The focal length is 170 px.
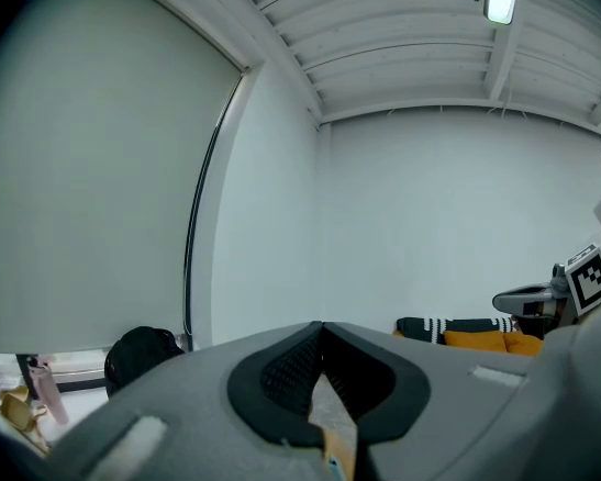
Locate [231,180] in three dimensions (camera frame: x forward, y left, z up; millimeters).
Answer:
(831, 368, 314)

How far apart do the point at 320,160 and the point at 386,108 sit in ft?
3.054

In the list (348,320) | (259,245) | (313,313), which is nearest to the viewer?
(259,245)

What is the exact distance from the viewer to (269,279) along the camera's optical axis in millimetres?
1085

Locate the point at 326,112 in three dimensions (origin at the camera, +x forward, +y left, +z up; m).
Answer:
(1.615, -0.270, 1.471)

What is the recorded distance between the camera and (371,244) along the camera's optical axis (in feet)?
4.531

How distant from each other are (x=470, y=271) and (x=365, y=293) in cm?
92.8

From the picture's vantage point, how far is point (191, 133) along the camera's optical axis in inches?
31.61

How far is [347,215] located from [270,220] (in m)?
0.774

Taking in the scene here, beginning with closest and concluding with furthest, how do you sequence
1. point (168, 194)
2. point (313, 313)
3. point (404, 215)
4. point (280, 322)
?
point (168, 194)
point (280, 322)
point (404, 215)
point (313, 313)

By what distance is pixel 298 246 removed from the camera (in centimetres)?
139.3

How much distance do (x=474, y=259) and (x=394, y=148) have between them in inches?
49.63

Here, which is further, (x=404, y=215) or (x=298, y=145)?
(x=298, y=145)

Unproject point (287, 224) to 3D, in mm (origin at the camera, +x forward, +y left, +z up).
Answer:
(1263, 101, 122)

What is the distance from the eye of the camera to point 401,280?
1.216m

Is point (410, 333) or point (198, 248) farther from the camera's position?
point (410, 333)

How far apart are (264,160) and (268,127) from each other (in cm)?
27.0

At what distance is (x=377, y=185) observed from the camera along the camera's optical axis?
142.0cm

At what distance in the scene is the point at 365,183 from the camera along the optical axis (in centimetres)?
148.0

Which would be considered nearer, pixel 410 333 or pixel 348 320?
pixel 410 333

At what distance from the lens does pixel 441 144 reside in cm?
114.0

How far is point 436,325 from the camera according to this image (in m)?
0.959

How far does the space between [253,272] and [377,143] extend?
1.678 metres
